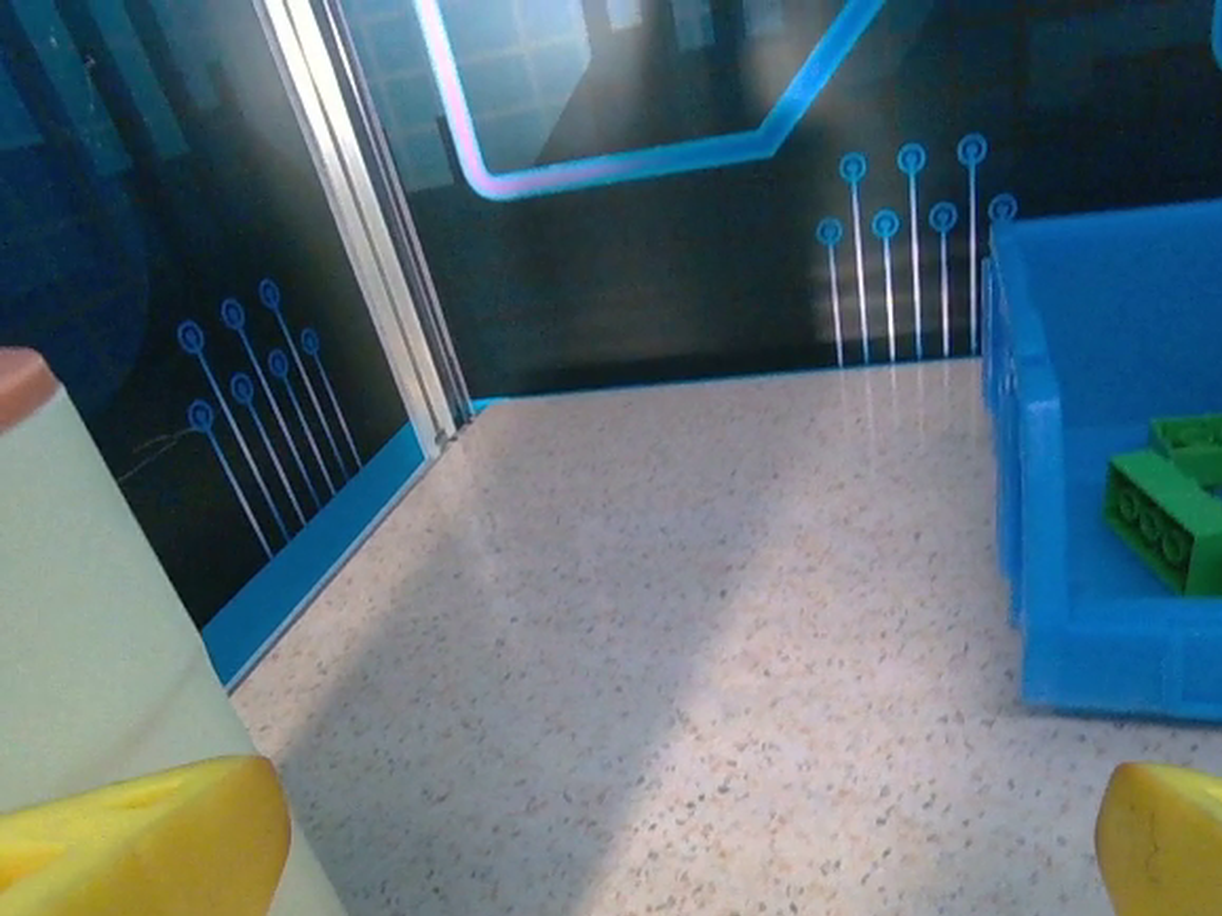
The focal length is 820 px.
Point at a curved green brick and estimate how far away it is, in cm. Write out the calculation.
Position in the image: (1178, 528)
Edges: (1143, 560), (1201, 490)
Apparent size = √((1201 − 1143)² + (560 − 490)²) = 91 px
Physical size ≈ 3.5 cm
Distance from the camera = focal length × physical size / apparent size = 820 × 3.5 / 91 = 31.5 cm
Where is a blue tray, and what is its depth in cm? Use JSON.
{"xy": [1128, 317], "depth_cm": 38.5}
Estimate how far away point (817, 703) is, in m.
0.31
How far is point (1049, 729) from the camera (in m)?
0.28
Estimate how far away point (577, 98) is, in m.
0.55
